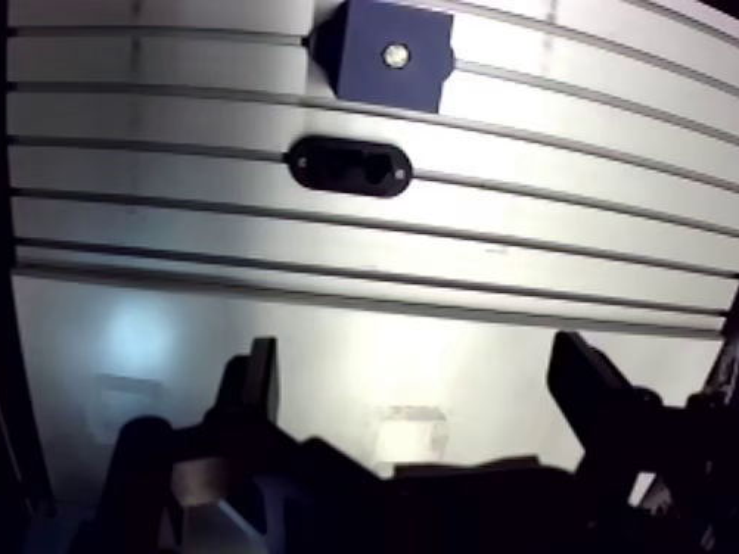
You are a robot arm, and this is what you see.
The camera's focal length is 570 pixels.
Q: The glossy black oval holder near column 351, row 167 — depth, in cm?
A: about 45.8 cm
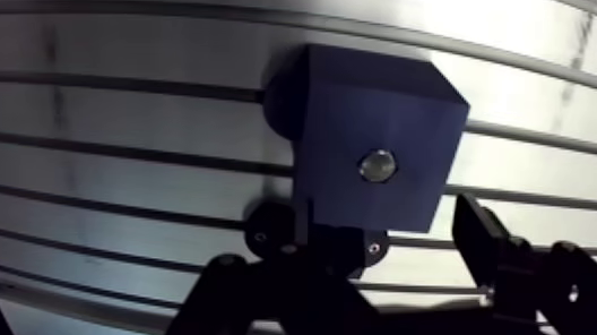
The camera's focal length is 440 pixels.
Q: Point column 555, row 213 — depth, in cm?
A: about 30.3 cm
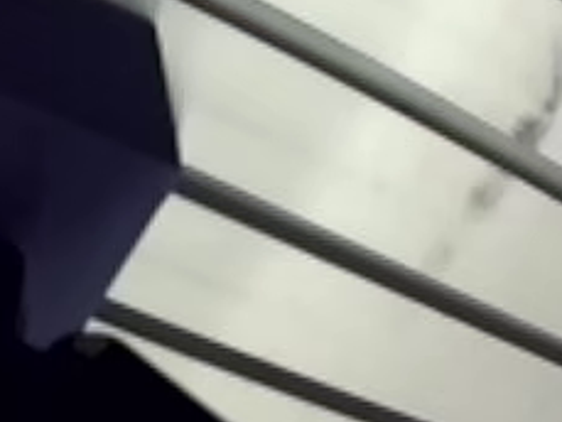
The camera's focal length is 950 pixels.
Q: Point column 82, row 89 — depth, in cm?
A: about 17.6 cm
